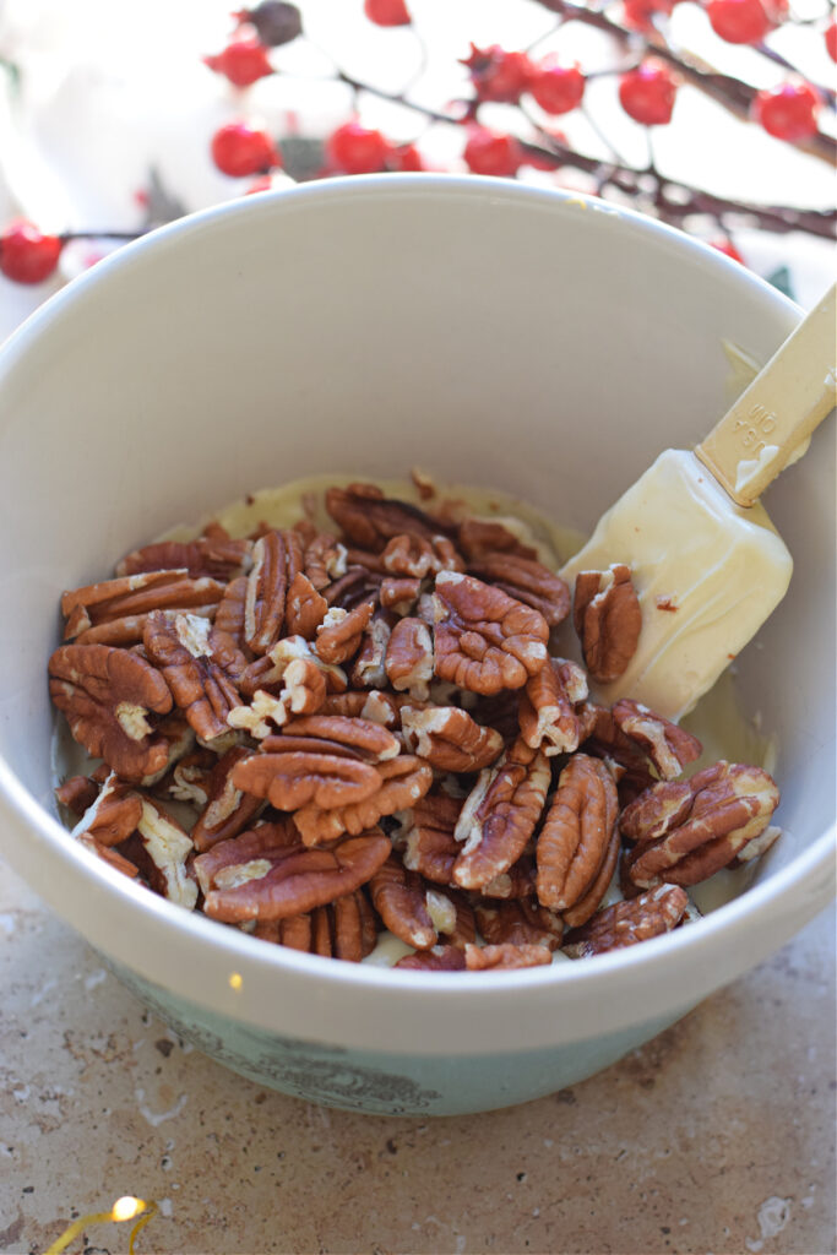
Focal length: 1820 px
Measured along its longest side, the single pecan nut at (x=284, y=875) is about 3.2 centimeters.
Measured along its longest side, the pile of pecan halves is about 13.6 centimeters.
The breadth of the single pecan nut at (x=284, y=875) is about 1.6 centimeters.
